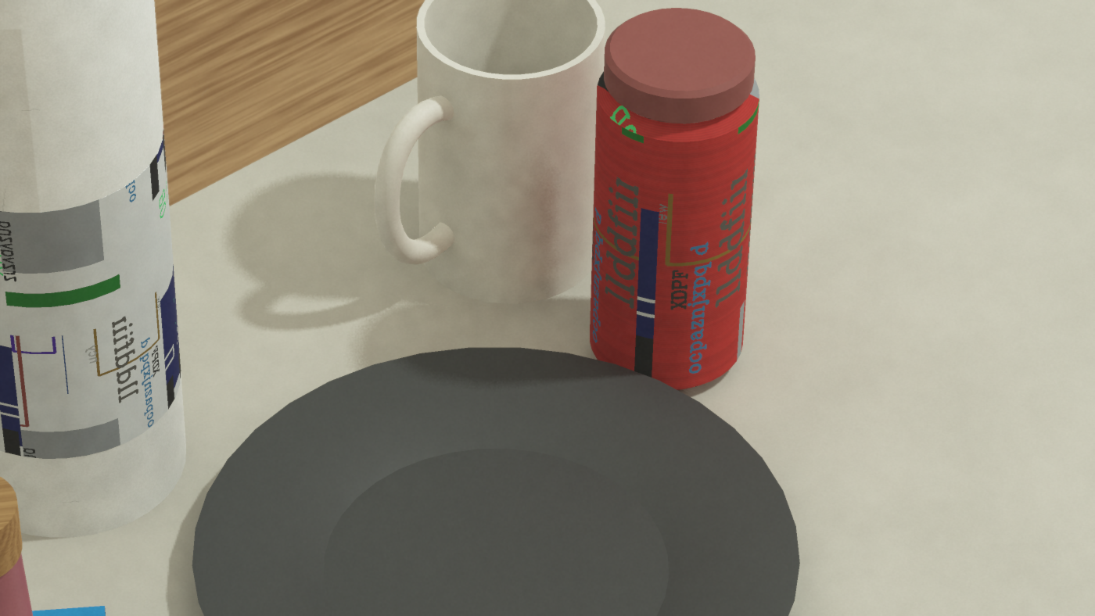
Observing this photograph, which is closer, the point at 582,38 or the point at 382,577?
the point at 382,577

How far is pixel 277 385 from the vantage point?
136.5 centimetres

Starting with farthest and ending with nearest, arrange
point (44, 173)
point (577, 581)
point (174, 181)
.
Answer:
point (174, 181) → point (577, 581) → point (44, 173)

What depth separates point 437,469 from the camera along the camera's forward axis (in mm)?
1324

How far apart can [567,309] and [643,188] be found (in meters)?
0.118

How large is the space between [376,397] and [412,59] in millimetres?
1280

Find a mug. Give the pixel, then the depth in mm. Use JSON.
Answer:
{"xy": [500, 147], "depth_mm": 1353}

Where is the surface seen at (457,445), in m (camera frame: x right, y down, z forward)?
(-0.034, 0.052, 1.333)

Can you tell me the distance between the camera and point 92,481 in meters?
1.283

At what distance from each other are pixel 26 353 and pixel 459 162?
20.9cm

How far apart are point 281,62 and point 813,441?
4.297ft

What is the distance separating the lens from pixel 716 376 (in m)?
1.362

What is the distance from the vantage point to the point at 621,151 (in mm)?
1292

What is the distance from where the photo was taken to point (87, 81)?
3.842 feet

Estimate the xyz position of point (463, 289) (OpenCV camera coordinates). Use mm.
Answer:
(-34, -7, 1406)

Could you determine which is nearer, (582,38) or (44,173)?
(44,173)

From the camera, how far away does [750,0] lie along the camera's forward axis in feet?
5.141

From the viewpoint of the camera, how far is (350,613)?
126.5 centimetres
